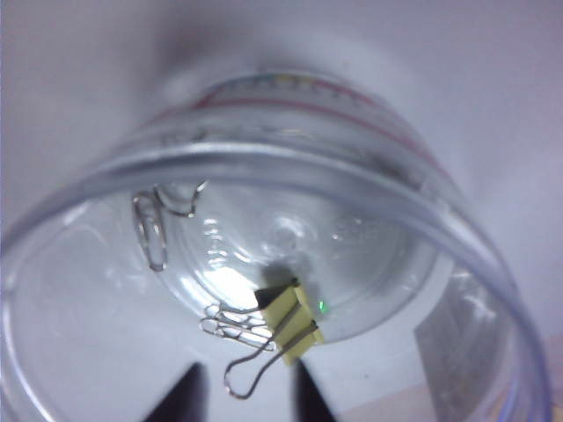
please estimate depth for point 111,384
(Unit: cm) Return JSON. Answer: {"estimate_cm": 18.2}
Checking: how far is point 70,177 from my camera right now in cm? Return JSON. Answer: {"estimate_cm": 12.2}
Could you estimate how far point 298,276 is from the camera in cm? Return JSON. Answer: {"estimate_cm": 13.3}
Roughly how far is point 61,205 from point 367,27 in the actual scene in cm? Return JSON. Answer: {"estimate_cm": 10.6}
